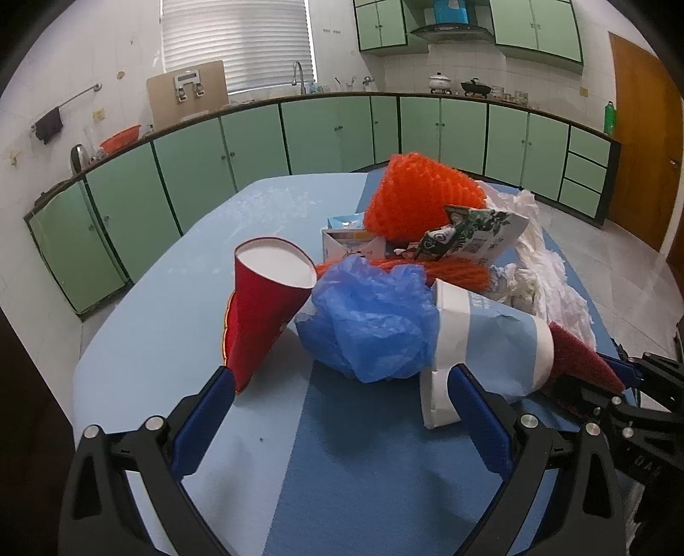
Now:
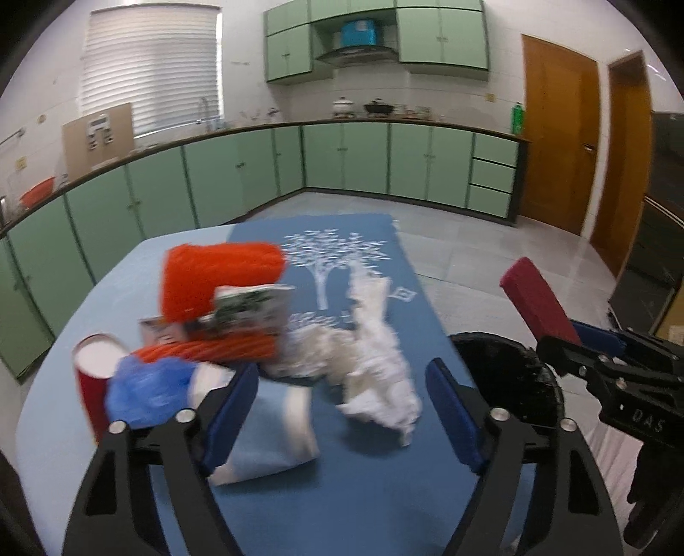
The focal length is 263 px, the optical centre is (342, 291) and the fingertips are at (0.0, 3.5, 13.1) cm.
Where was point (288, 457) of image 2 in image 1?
[526, 389]
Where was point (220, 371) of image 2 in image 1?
[462, 289]
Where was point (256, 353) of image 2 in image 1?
[476, 280]
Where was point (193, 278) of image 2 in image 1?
[428, 187]
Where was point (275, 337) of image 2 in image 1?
[485, 269]
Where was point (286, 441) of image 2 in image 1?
[532, 372]
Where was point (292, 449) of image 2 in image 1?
[532, 381]
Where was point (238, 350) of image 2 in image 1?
[460, 274]
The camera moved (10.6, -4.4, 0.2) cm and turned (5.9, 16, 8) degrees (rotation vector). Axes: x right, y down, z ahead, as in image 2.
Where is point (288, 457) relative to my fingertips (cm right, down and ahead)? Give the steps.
In image 1: (526, 389)
Lens distortion: too large to triangulate
Depth by eye: about 13.1 cm
Right of the camera: about -3.2 cm
Down from the camera: about 9.9 cm
Offset = (right, down, depth) - fingertips = (-3.2, 9.9, 13.1) - (0.0, 3.5, 13.1) = (-3.2, 6.4, 0.0) cm
Between the fingers? no
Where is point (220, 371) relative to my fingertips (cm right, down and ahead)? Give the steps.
In image 1: (462, 289)
Lens distortion: too large to triangulate
Depth by eye: about 15.1 cm
Right of the camera: about -7.9 cm
Down from the camera: about 5.2 cm
Offset = (right, down, depth) - fingertips = (-7.9, 5.2, 15.1) - (0.0, 3.5, 13.1) = (-7.9, 1.7, 2.0) cm
Between the fingers? no
